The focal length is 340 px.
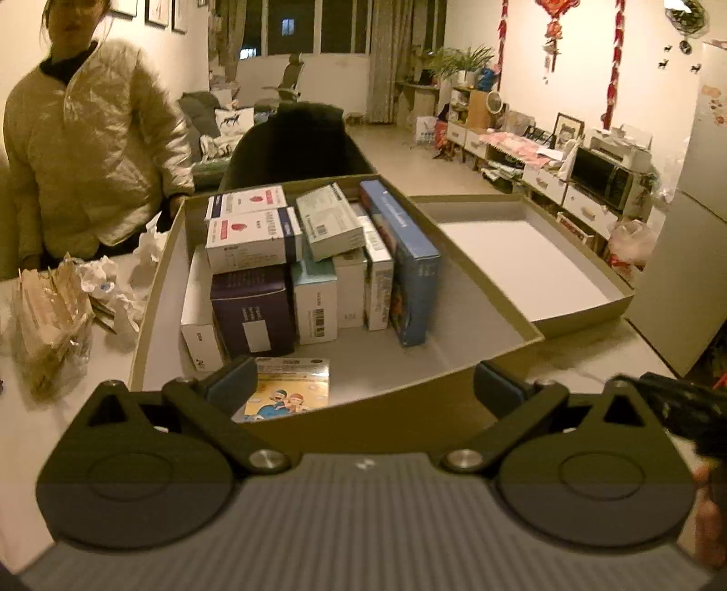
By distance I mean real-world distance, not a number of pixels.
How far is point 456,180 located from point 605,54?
1.725m

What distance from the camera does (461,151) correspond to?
10.480 feet

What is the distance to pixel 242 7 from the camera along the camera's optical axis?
9.968 feet

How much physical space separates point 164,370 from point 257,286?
0.103 meters

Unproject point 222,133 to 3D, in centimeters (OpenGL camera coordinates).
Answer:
(-115.3, 119.0, -236.0)

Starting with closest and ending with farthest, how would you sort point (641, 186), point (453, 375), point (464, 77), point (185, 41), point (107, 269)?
point (453, 375) < point (107, 269) < point (641, 186) < point (185, 41) < point (464, 77)

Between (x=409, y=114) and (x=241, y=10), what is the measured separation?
107.80 inches

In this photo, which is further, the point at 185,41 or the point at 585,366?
the point at 185,41

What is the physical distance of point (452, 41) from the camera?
3.173m

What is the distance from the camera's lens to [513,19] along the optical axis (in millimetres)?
2146

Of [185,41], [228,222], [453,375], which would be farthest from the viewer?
[185,41]

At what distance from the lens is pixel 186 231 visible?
332 millimetres

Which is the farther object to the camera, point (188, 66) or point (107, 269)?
point (188, 66)

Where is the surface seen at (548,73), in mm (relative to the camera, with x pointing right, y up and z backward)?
(1481, 1682, -2049)

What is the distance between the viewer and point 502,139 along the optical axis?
251.7 centimetres

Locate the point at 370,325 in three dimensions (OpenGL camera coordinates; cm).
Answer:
(0.4, -4.4, -33.3)

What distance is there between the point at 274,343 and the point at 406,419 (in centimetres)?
16.1

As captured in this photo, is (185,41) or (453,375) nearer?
(453,375)

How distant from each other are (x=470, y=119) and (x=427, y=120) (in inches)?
32.78

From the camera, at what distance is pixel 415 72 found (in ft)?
13.873

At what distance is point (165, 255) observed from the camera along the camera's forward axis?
248 mm

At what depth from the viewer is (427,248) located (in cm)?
27.0

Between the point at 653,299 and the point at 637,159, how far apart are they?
80.4 centimetres
